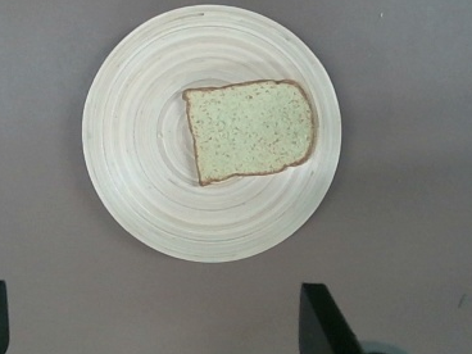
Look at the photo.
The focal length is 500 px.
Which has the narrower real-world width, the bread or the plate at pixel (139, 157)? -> The bread.
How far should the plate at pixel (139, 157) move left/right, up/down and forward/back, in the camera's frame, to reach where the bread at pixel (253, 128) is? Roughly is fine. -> 14cm right, then 3cm up, then 2cm back.
